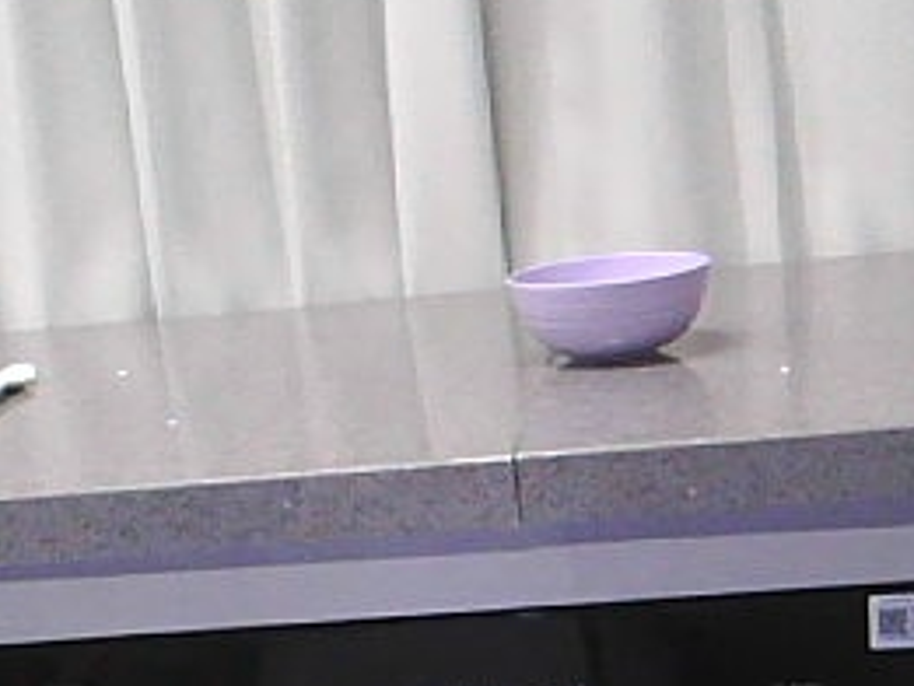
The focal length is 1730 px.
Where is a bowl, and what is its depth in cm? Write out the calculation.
Location: (597, 309)
Endpoints: (519, 316), (700, 298)
Span in pixels = √((700 − 519)² + (316 − 298)²) = 182 px
Physical span ≈ 11.5 cm
Distance = focal length × physical span / span in pixels = 1730 × 11.5 / 182 = 109.3 cm
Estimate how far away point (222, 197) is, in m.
1.55
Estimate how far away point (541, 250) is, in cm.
152.7
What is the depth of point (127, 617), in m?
0.97
